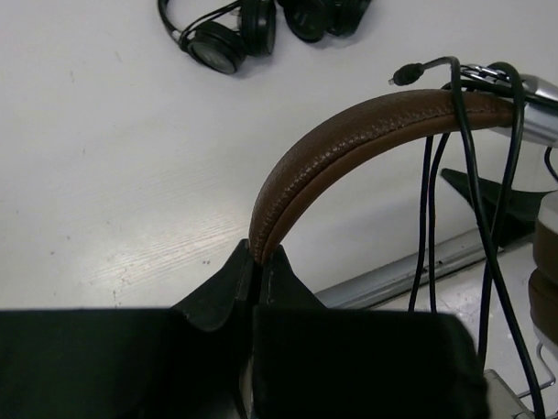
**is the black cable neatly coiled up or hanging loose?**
it's hanging loose, draped over the band and dangling down.

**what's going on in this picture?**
a dark gripper is at one end of a curved brown padded headband with black cables draped over it, above a white surface where some black headphones are lying.

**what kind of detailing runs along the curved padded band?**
it has a line of stitching running along its length.

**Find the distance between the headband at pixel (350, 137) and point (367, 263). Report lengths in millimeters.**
376 millimetres

